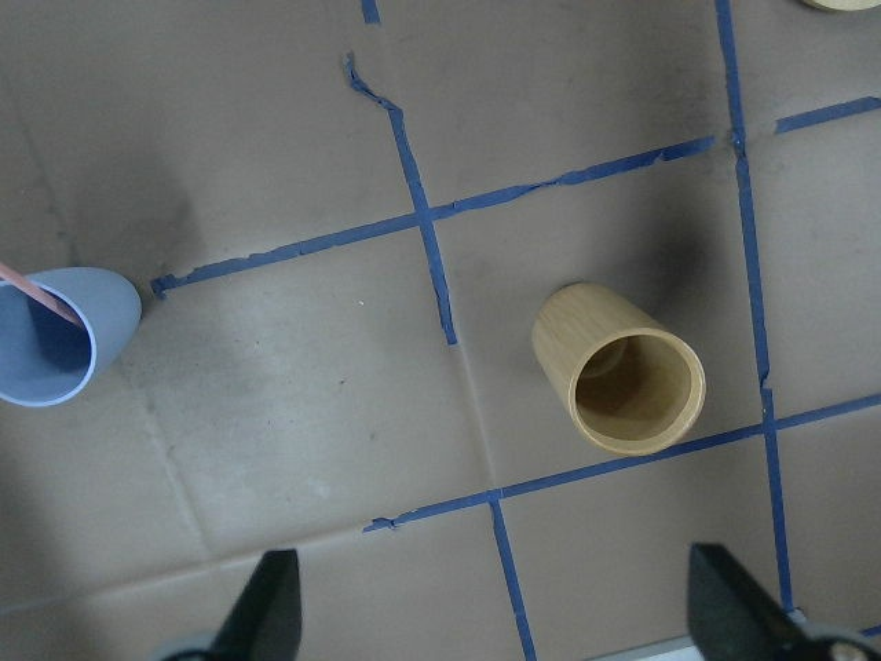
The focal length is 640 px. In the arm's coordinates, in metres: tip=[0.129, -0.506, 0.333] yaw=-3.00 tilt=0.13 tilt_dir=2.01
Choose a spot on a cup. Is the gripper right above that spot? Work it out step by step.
Cup: at (62, 338)
Going straight down, the gripper lands at: (443, 313)
Gap right in the image ≈ -0.270 m
Gap up in the image ≈ -0.006 m
Image right, in the arm's axes = (cos(yaw), sin(yaw)) = (cos(-3.00), sin(-3.00)) = (-0.990, -0.141)
Image up, in the arm's axes = (-sin(yaw), cos(yaw)) = (0.141, -0.990)
Move = gap right × image right + gap up × image up = -0.270 × (-0.990, -0.141) + (-0.006) × (0.141, -0.990) = (0.266, 0.044) m
New position = tip + move = (0.129, -0.506) + (0.266, 0.044) = (0.395, -0.462) m
Length of the move = √(0.266² + 0.044²) = 0.270 m
Lined up (within 0.02 m)? 0.270 ≥ 0.02, so no
